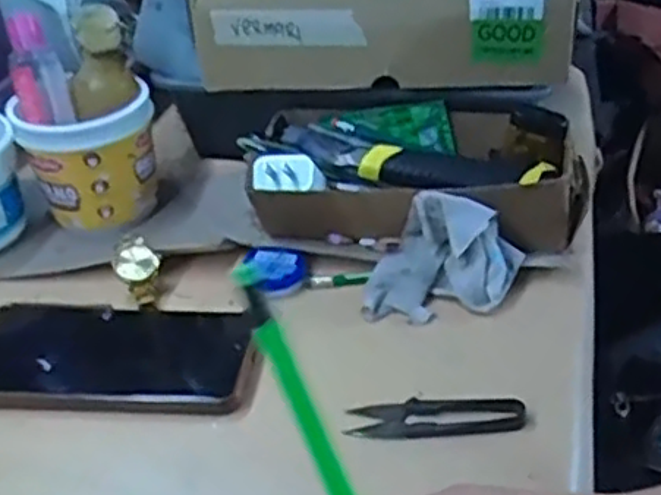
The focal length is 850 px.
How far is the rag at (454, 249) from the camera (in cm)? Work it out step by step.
Opposite edges: (375, 265), (523, 265)
True size ≈ 9.4 cm
Size in the image = 523 - 375 = 148 px
Depth = focal length × true size / size in the image = 850 × 9.4 / 148 = 54.0 cm
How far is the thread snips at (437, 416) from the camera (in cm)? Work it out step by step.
Opposite edges: (346, 431), (528, 421)
True size ≈ 10.0 cm
Size in the image = √((528 - 346)² + (431 - 421)²) = 182 px
Depth = focal length × true size / size in the image = 850 × 10.0 / 182 = 46.7 cm
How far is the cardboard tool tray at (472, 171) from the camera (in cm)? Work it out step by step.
Opposite edges: (249, 162), (588, 179)
True size ≈ 23.9 cm
Size in the image = √((588 - 249)² + (179 - 162)²) = 339 px
Depth = focal length × true size / size in the image = 850 × 23.9 / 339 = 59.9 cm
